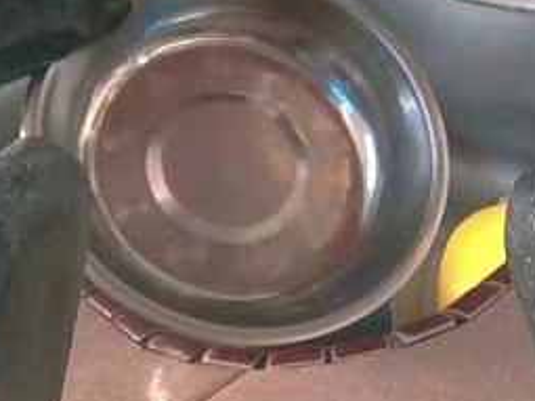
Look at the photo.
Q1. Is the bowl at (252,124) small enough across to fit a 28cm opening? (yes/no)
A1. Yes

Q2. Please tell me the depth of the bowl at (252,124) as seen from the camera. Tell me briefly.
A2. Close to 31.4cm.

